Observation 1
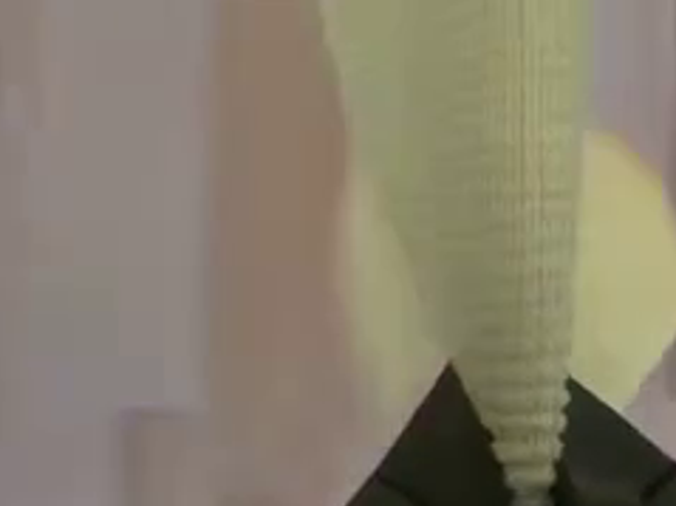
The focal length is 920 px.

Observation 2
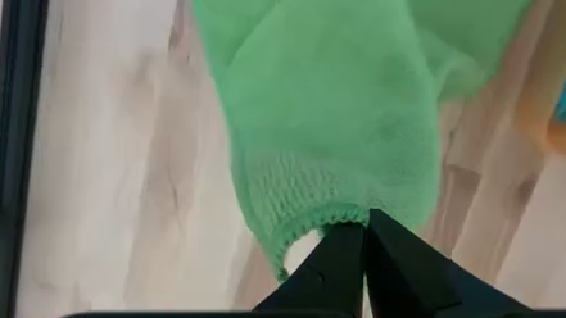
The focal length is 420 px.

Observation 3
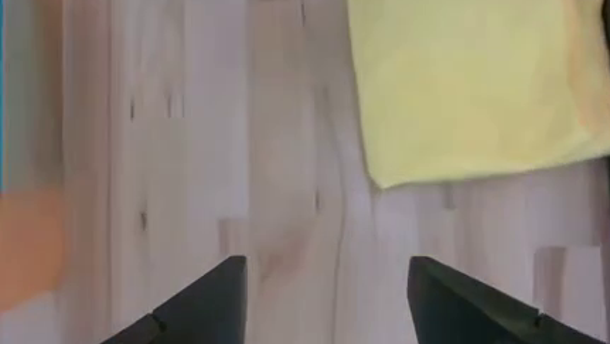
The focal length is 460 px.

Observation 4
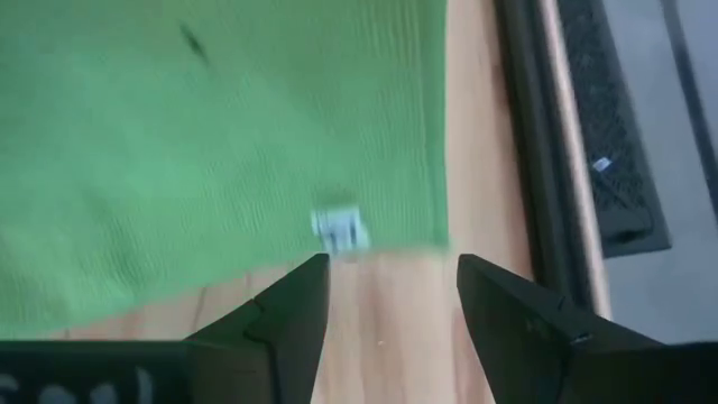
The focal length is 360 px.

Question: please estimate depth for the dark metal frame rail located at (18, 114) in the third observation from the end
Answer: 34.4 centimetres

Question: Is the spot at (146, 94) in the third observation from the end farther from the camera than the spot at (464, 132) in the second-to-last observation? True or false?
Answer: True

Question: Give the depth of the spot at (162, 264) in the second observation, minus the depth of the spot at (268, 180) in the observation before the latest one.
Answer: 6.8 centimetres

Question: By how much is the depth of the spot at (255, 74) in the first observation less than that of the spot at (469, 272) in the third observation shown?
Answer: 5.1 centimetres

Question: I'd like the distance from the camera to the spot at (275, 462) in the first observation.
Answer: 23.9 centimetres

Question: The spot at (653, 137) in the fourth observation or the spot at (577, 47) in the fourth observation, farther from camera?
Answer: The spot at (653, 137) in the fourth observation

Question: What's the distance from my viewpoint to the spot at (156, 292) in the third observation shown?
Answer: 29.8 centimetres

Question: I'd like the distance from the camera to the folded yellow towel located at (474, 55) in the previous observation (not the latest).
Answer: 29.1 centimetres

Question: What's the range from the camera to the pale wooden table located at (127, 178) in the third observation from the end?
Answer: 35.7 centimetres

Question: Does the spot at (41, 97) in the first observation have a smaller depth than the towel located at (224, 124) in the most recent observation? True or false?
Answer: False

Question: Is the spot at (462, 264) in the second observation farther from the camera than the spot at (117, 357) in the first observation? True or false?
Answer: True

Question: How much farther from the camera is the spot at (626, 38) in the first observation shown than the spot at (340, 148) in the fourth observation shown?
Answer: 6.5 centimetres

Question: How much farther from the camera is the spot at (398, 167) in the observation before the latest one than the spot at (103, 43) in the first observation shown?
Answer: 5.3 centimetres

